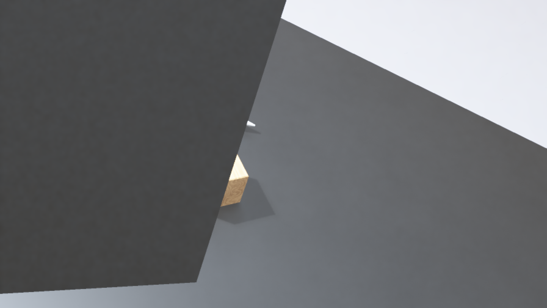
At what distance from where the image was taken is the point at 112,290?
616 millimetres

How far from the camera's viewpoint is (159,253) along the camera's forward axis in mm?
479

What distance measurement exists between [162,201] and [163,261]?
6.6 centimetres

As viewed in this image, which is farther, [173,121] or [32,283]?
[32,283]

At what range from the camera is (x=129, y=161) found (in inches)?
15.81

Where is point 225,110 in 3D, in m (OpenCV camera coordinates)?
(-0.025, -0.022, 0.386)

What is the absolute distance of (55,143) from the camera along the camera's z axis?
1.245 feet

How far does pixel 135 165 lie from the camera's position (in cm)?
40.5

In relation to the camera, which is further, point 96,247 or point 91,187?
point 96,247

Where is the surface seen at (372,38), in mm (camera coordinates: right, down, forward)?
(251, -294, 1917)

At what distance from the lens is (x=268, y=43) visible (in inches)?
13.99

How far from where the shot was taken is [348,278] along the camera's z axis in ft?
2.231

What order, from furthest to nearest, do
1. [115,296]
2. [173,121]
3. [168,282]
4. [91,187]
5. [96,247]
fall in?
[115,296] > [168,282] > [96,247] > [91,187] > [173,121]

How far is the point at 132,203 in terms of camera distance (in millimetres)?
432

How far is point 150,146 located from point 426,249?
15.81 inches

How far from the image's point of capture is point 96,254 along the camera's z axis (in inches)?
18.31

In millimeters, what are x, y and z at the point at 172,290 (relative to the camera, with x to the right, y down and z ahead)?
(-84, 114, 629)

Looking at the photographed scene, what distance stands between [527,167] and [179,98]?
1.863 feet

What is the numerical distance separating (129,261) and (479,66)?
162.4 cm

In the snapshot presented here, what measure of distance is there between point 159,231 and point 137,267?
4.2 cm

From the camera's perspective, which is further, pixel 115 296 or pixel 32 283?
pixel 115 296

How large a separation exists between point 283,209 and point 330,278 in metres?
0.081

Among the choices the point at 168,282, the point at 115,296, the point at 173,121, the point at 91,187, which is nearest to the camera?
the point at 173,121
